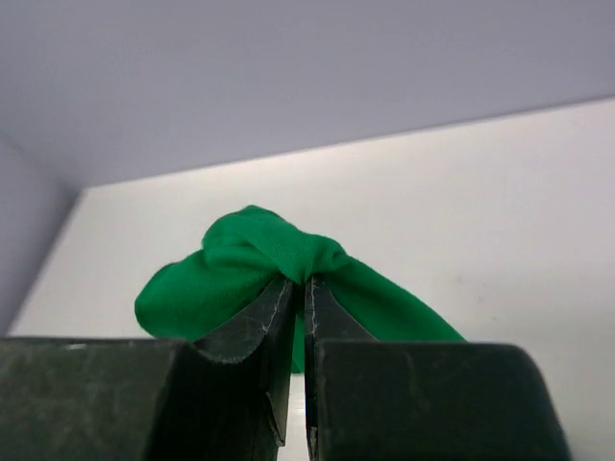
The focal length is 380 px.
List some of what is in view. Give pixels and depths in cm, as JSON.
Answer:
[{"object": "t-shirt", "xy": [269, 254], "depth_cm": 13.5}]

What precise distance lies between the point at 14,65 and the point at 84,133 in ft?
0.494

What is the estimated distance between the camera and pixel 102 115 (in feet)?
2.300

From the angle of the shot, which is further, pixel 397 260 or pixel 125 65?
pixel 125 65

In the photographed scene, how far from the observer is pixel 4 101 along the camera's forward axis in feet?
2.278

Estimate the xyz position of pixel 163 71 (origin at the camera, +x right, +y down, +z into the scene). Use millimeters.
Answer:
(-246, -255, 610)

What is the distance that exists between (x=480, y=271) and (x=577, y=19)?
35.6 centimetres

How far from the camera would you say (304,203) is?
64.8 centimetres

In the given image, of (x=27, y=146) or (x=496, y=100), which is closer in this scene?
(x=496, y=100)

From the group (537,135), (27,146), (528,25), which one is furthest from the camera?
(27,146)

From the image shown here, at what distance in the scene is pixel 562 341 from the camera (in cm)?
42.4

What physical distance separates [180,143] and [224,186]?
0.128m

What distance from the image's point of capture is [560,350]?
0.419 metres

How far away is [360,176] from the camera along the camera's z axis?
0.643 m

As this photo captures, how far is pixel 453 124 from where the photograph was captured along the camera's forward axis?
2.115 ft

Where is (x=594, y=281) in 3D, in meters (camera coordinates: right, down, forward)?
(0.334, 0.064, 0.447)

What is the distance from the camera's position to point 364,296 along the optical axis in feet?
0.483

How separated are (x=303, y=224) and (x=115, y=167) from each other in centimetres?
48.2
